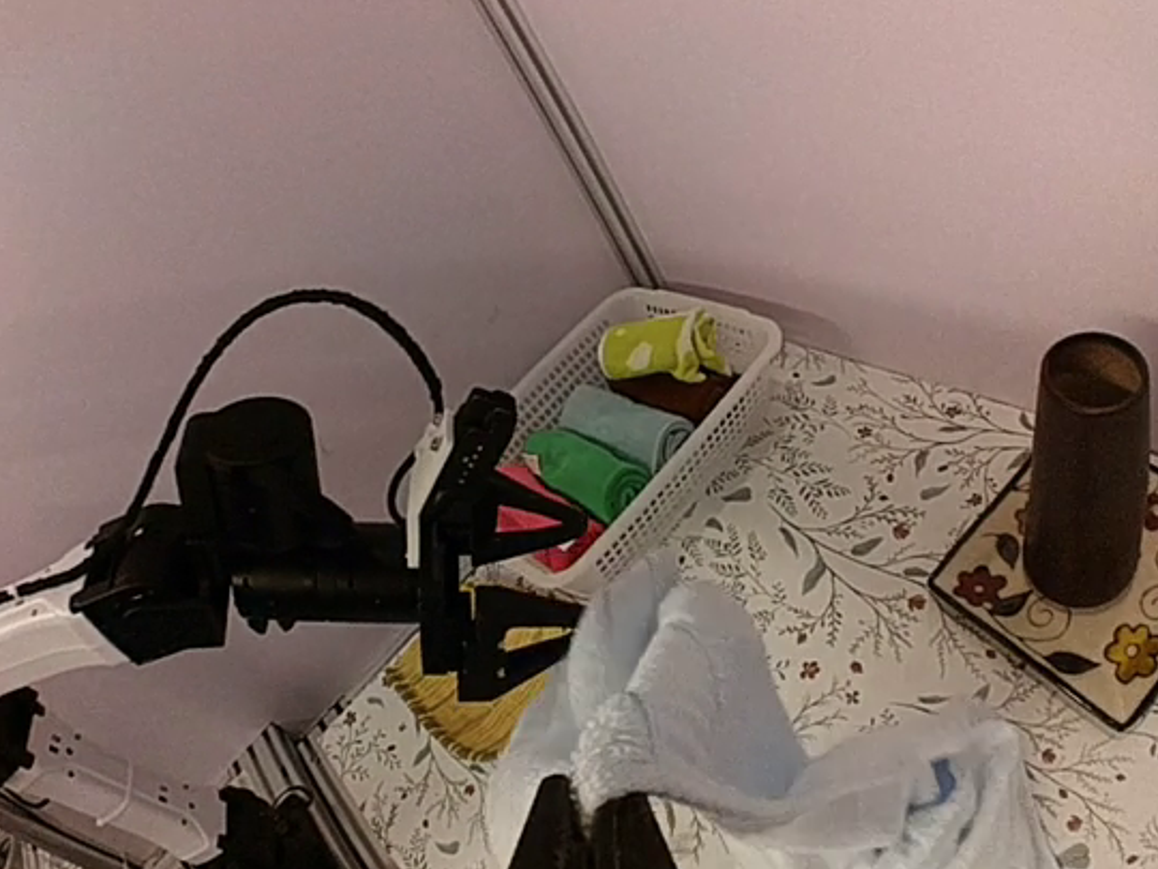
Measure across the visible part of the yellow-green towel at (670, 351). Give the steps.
Actual span ≈ 13.1 cm
Endpoints: (600, 365), (716, 342)
Span in pixels = √((716 - 600)² + (365 - 342)²) = 118 px
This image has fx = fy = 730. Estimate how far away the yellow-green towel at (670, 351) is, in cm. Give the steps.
Distance from the camera = focal length · actual span / span in pixels = 730 · 13.1 / 118 = 81.0 cm
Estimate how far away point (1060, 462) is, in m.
0.39
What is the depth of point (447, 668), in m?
0.37
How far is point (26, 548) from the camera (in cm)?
56.6
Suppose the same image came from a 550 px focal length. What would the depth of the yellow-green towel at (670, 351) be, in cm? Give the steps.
Distance from the camera = focal length · actual span / span in pixels = 550 · 13.1 / 118 = 61.1 cm
